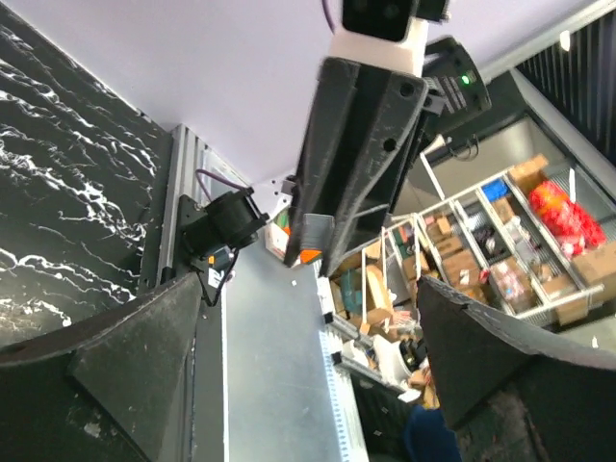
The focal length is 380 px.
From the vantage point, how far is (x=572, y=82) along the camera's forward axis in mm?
3506

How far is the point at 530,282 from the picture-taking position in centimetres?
331.1

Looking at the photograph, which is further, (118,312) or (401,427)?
(401,427)

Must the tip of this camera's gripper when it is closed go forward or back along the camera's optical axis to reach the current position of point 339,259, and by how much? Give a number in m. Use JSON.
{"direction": "forward", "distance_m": 0.046}

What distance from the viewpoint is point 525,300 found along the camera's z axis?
10.811 ft

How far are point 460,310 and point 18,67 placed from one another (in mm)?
648

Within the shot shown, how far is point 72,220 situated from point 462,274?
3732mm

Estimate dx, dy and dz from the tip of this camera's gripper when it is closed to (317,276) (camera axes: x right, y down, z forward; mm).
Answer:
(24, 102, 930)

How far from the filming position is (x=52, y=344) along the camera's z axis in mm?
77

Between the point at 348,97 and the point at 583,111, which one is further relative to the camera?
the point at 583,111

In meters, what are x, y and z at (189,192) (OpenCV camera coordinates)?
(-0.231, -0.080, 0.720)

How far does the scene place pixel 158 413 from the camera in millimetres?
112

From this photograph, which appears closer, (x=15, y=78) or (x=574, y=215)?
(x=15, y=78)

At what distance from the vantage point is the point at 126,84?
72.5 cm

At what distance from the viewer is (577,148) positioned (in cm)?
359.0

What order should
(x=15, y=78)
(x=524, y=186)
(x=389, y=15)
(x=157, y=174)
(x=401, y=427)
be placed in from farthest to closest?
(x=524, y=186)
(x=401, y=427)
(x=157, y=174)
(x=15, y=78)
(x=389, y=15)

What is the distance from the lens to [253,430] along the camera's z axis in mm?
574

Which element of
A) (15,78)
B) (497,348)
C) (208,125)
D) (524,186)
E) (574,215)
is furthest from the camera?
(524,186)

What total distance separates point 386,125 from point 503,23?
0.758 metres

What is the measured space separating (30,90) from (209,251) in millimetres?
334

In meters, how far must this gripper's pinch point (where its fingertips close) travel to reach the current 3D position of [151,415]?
0.069

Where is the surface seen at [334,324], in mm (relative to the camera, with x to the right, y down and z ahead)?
(66, 238, 989)

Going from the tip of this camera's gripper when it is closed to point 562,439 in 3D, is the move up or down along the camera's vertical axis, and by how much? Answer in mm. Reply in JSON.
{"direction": "down", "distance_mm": 17}

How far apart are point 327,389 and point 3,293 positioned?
64.5 centimetres

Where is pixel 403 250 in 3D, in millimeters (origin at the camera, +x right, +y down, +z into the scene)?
(1033, 177, 4108)

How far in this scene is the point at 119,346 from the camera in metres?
0.089

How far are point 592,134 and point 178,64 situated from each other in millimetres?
4110
